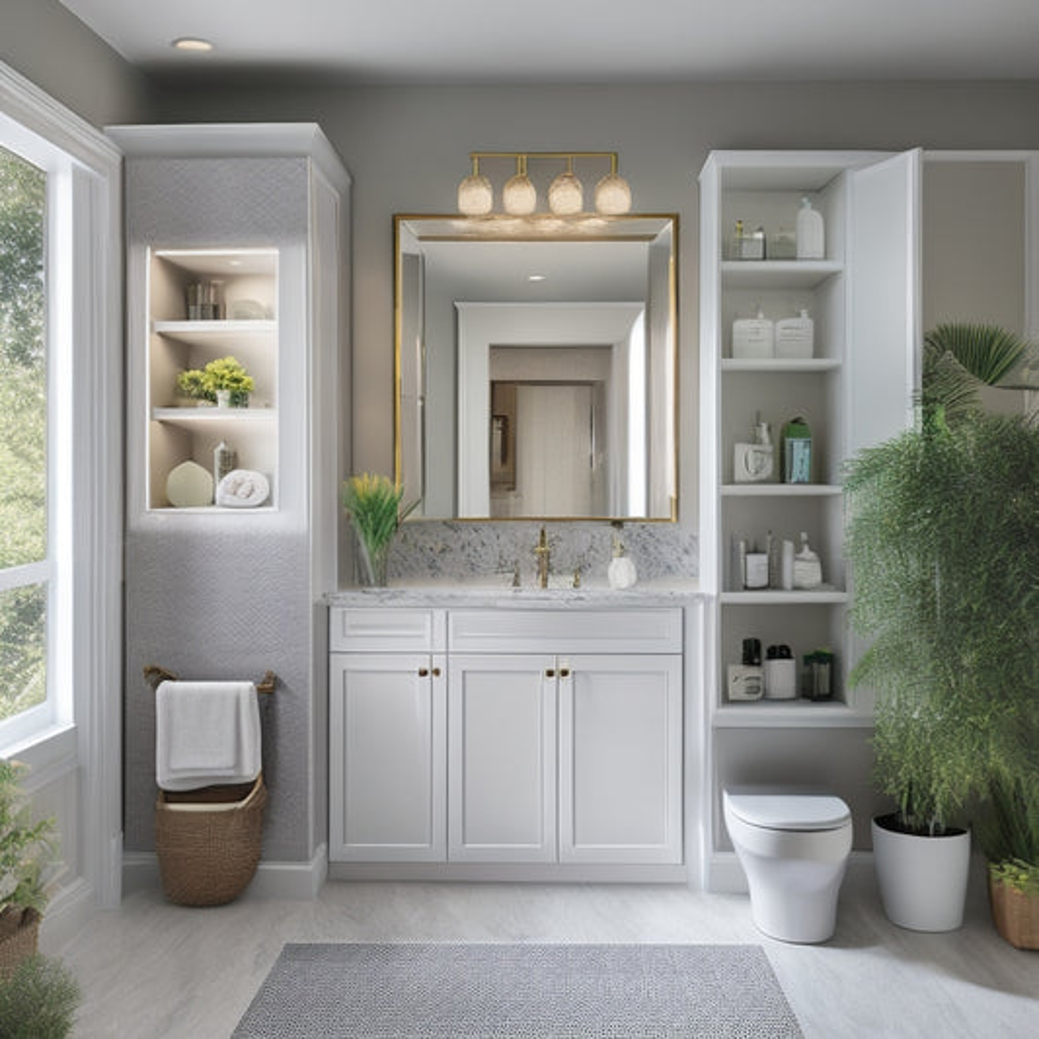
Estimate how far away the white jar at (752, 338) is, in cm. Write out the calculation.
Edges: (760, 310), (760, 360)
Physical size ≈ 17.4 cm
Size in the image = 360 − 310 = 50 px
Focal length ≈ 1030 px
Depth = focal length × physical size ÷ size in the image = 1030 × 17.4 ÷ 50 = 358.4 cm
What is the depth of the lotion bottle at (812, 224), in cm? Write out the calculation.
Edges: (808, 198), (808, 260)
Physical size ≈ 21.4 cm
Size in the image = 260 − 198 = 62 px
Depth = focal length × physical size ÷ size in the image = 1030 × 21.4 ÷ 62 = 355.5 cm
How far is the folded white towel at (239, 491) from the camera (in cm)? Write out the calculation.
Edges: (215, 489), (270, 489)
Physical size ≈ 18.4 cm
Size in the image = 270 − 215 = 55 px
Depth = focal length × physical size ÷ size in the image = 1030 × 18.4 ÷ 55 = 344.6 cm
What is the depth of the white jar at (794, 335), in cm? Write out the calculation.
Edges: (802, 309), (801, 360)
Physical size ≈ 17.9 cm
Size in the image = √((802 − 801)² + (360 − 309)²) = 51 px
Depth = focal length × physical size ÷ size in the image = 1030 × 17.9 ÷ 51 = 361.5 cm
